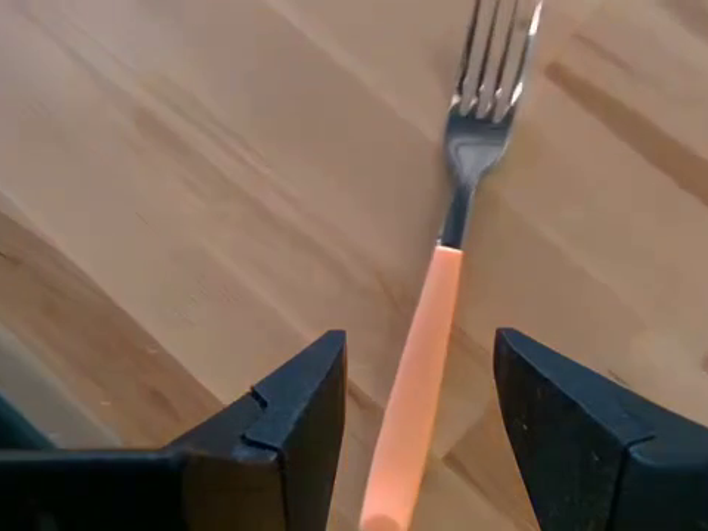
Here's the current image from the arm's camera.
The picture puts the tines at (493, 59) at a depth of 0.176 meters.
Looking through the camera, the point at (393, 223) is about 0.185 meters away.
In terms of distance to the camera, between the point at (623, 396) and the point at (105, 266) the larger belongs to the point at (105, 266).
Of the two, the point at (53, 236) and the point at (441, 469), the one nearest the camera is the point at (441, 469).
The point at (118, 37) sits 0.206 meters from the camera.
